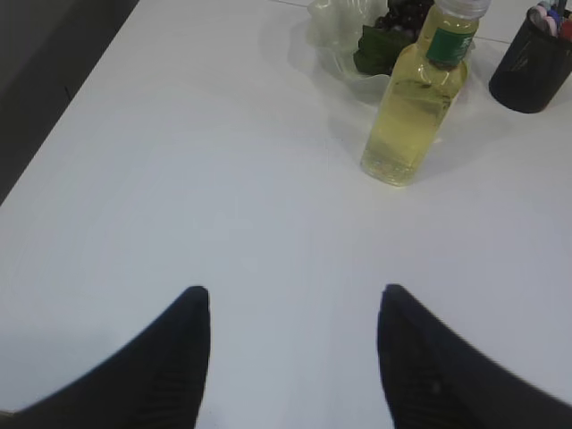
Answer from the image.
<question>Looking at the image, is the bottle at (x=430, y=75) situated on the gripper's left or right?</question>
<answer>right</answer>
<question>how far forward must the claw go to be level with the bottle at (x=430, y=75)
Answer in inches.</question>
<answer>11.2</answer>
<question>Say whether I should move up or down, in my camera's view, to point at the bottle at (x=430, y=75).</question>
<answer>up</answer>
